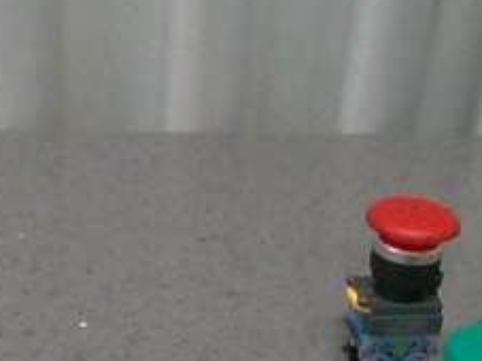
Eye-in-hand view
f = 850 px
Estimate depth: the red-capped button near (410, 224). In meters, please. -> It's 0.344 meters away.
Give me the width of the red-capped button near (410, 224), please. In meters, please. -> Something like 0.037 meters.
